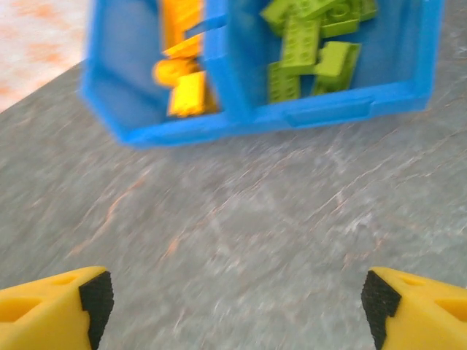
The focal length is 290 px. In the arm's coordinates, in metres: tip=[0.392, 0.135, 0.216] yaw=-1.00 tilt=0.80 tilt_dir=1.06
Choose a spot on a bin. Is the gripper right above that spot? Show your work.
Bin: at (241, 120)
Spot straight below the gripper: (329, 254)
Offset right in the picture ~ -0.061 m
Offset up in the picture ~ 0.122 m
Picture right, in the arm's axes = (cos(yaw), sin(yaw)) = (cos(-1.00), sin(-1.00)) = (0.540, -0.841)
Picture up, in the arm's axes = (-sin(yaw), cos(yaw)) = (0.841, 0.540)
Move = offset right * picture right + offset up * picture up = -0.061 * (0.540, -0.841) + 0.122 * (0.841, 0.540) = (0.070, 0.117) m
Goal = tip + move = (0.392, 0.135) + (0.070, 0.117) = (0.462, 0.252) m
Length of the move = sqrt(0.070**2 + 0.117**2) = 0.136 m
Lined up (within 0.02 m)? 0.136 >= 0.02, so no
